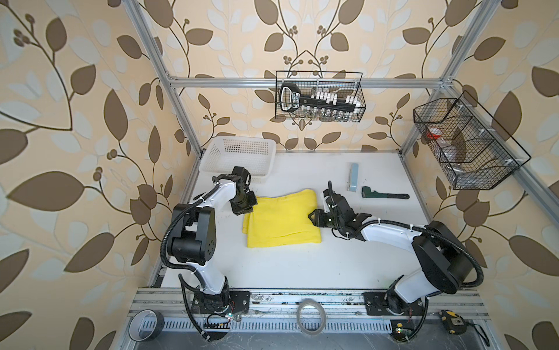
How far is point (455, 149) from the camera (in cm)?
79.0
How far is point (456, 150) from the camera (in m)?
0.801
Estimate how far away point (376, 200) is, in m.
1.048
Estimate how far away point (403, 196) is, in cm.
102.5
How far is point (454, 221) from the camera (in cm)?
88.6
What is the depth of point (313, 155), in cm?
123.6
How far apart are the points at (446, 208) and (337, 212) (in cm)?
59.1
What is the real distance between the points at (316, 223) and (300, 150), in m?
0.570
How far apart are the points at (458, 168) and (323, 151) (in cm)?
65.2
